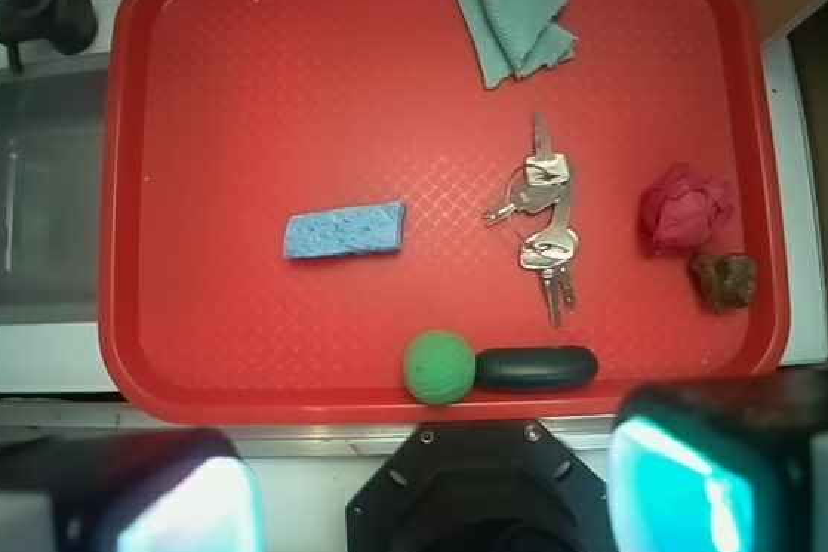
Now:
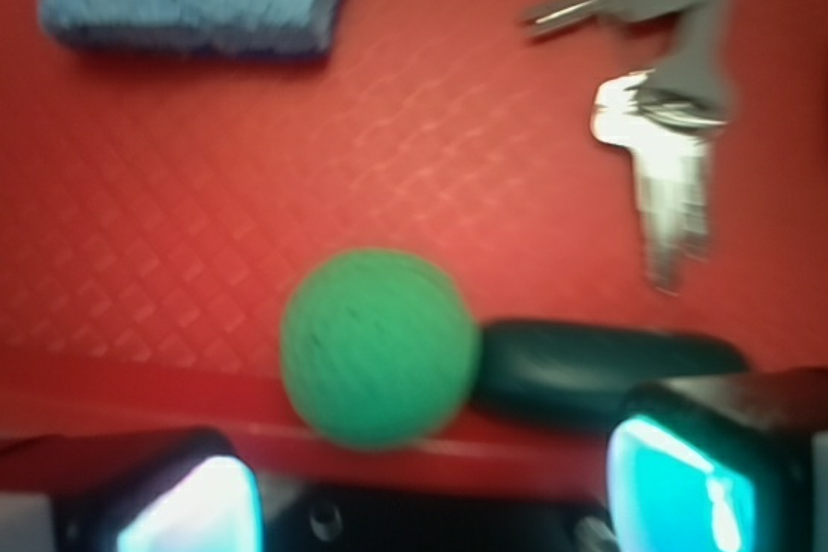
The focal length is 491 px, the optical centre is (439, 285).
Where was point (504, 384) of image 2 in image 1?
[489, 375]
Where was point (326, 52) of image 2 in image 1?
[401, 247]
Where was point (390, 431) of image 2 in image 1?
[449, 397]
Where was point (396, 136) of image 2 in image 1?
[433, 278]
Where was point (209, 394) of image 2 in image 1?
[372, 396]
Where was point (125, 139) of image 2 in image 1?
[318, 293]
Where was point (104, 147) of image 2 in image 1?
[309, 298]
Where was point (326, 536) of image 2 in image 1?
[427, 441]
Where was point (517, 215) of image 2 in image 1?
[489, 305]
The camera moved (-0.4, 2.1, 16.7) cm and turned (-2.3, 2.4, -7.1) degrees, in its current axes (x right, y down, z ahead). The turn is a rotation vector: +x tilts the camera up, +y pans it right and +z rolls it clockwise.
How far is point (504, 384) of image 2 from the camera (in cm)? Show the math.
In image 1: (489, 375)
Lens distortion: small
Without the rotation = (489, 375) rotated by (2.3, -2.4, 7.1) degrees = (458, 359)
Parallax in x = 458 - 504 = -46 px
Pixels from centre = 458 - 439 = 19 px
Depth = (focal length × move right - pixels from centre × move ahead) / parallax = (491 × (-0.4) - 19 × 16.7) / (-46) = (-196.4 - 317.3) / (-46) = -513.7 / (-46) = 11.2 cm
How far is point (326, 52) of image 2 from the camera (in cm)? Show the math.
In image 1: (401, 247)
Lens distortion: small
Without the rotation = (401, 247) rotated by (2.3, -2.4, 7.1) degrees = (386, 221)
Parallax in y = 221 - 52 = 169 px
Pixels from centre = 221 - 285 = -64 px
Depth = (focal length × move down - pixels from centre × move ahead) / parallax = (491 × 2.1 - (-64) × 16.7) / 169 = (1031.1 - (-1068.8)) / 169 = 2099.9 / 169 = 12.4 cm
